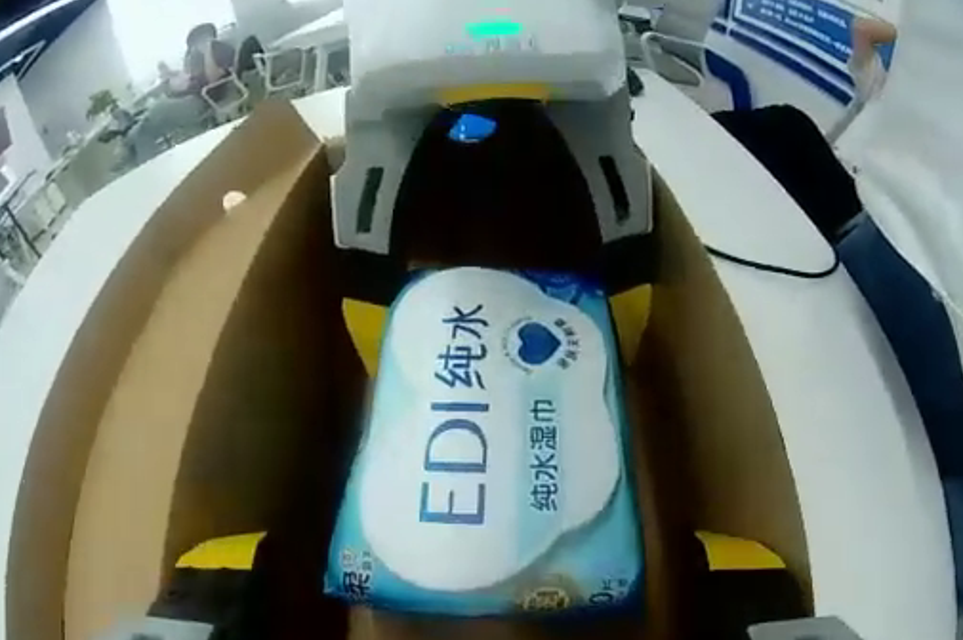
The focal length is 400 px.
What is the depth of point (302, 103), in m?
0.48
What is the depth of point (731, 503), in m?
0.10
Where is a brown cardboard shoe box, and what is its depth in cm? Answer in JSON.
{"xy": [214, 376], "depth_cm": 10.1}
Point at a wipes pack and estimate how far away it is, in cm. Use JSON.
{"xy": [491, 505], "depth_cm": 10.1}
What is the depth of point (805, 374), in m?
0.18
